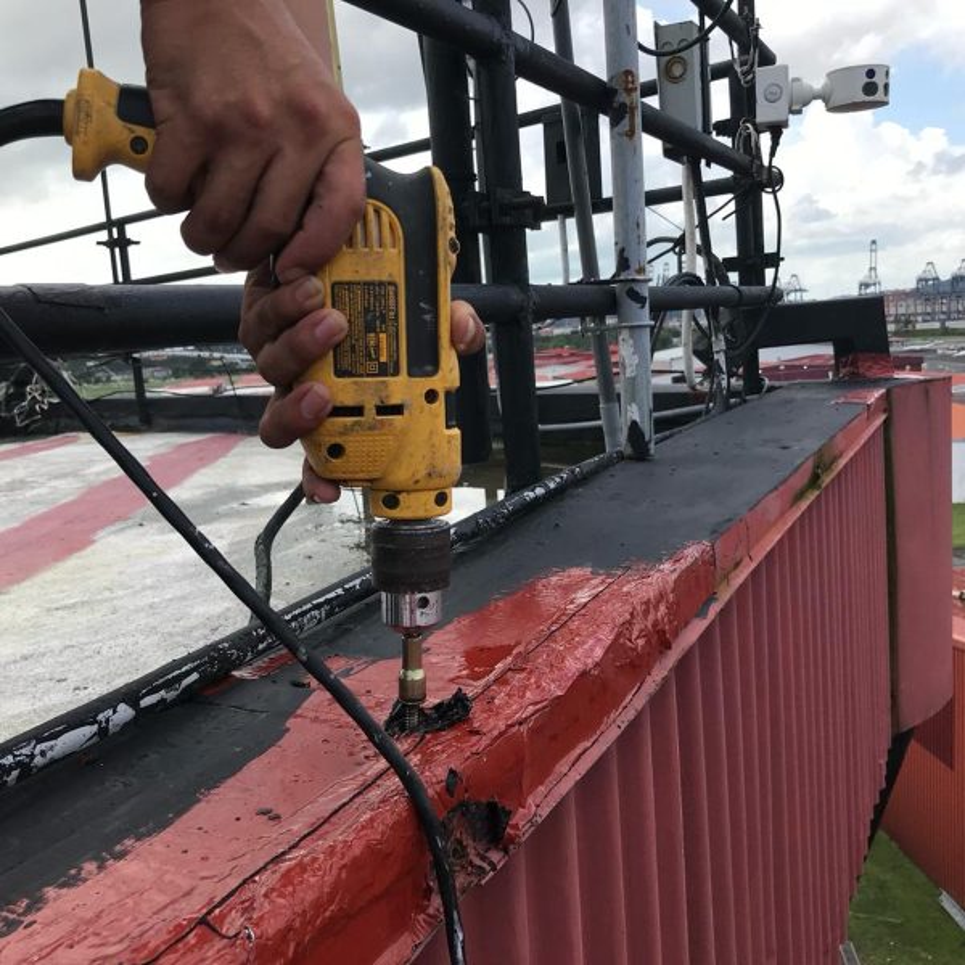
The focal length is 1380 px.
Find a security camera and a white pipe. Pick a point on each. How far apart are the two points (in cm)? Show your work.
Security camera: pixel (830, 92), depth: about 321.2 cm
White pipe: pixel (689, 269), depth: about 273.8 cm
Offset across the image: about 62.7 cm
Depth offset = 321.2 - 273.8 = 47.4 cm
Total distance = sqrt(offset across the image^2 + depth offset^2) = sqrt(62.7^2 + 47.4^2) = 78.6 cm
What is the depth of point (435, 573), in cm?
136.2
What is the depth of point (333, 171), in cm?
125.2
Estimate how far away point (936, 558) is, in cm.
317.1
